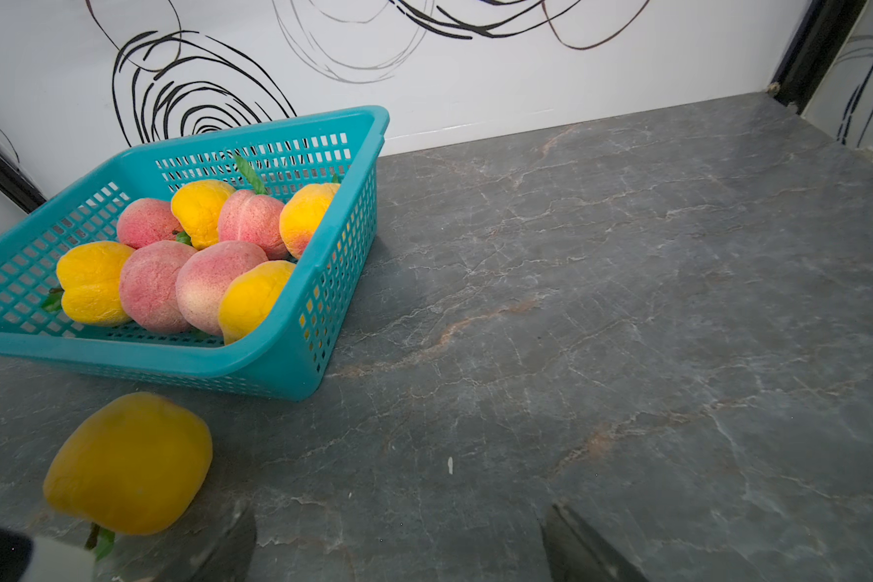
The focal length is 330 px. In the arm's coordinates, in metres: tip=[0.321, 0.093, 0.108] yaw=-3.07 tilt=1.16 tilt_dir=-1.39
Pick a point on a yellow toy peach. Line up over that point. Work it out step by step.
Yellow toy peach: pixel (303, 213)
Where the gripper would land: (460, 533)
Offset right in the picture ≈ -0.105 m
Offset up in the picture ≈ 0.212 m
Picture right, in the arm's axes = (cos(yaw), sin(yaw)) = (cos(-3.07), sin(-3.07)) = (-0.997, -0.072)
Picture up, in the arm's axes = (-sin(yaw), cos(yaw)) = (0.072, -0.997)
Move = offset right × picture right + offset up × picture up = -0.105 × (-0.997, -0.072) + 0.212 × (0.072, -0.997) = (0.120, -0.204) m
Target = tip + move = (0.321, 0.093) + (0.120, -0.204) = (0.441, -0.111) m
Distance to move = √(0.120² + (-0.204)²) = 0.237 m
Already lined up (within 0.02 m)? 0.237 ≥ 0.02, so no
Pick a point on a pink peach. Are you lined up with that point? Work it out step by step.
Pink peach: pixel (250, 213)
Where the gripper would land: (460, 533)
Offset right in the picture ≈ -0.164 m
Offset up in the picture ≈ 0.230 m
Picture right, in the arm's axes = (cos(yaw), sin(yaw)) = (cos(-3.07), sin(-3.07)) = (-0.997, -0.072)
Picture up, in the arm's axes = (-sin(yaw), cos(yaw)) = (0.072, -0.997)
Move = offset right × picture right + offset up × picture up = -0.164 × (-0.997, -0.072) + 0.230 × (0.072, -0.997) = (0.180, -0.218) m
Target = tip + move = (0.321, 0.093) + (0.180, -0.218) = (0.501, -0.125) m
Distance to move = √(0.180² + (-0.218)²) = 0.283 m
Lined up (within 0.02 m)? 0.283 ≥ 0.02, so no
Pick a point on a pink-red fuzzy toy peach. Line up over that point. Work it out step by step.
Pink-red fuzzy toy peach: pixel (210, 270)
Where the gripper would land: (460, 533)
Offset right in the picture ≈ -0.167 m
Offset up in the picture ≈ 0.155 m
Picture right, in the arm's axes = (cos(yaw), sin(yaw)) = (cos(-3.07), sin(-3.07)) = (-0.997, -0.072)
Picture up, in the arm's axes = (-sin(yaw), cos(yaw)) = (0.072, -0.997)
Move = offset right × picture right + offset up × picture up = -0.167 × (-0.997, -0.072) + 0.155 × (0.072, -0.997) = (0.178, -0.143) m
Target = tip + move = (0.321, 0.093) + (0.178, -0.143) = (0.499, -0.050) m
Distance to move = √(0.178² + (-0.143)²) = 0.228 m
Already lined up (within 0.02 m)? 0.228 ≥ 0.02, so no
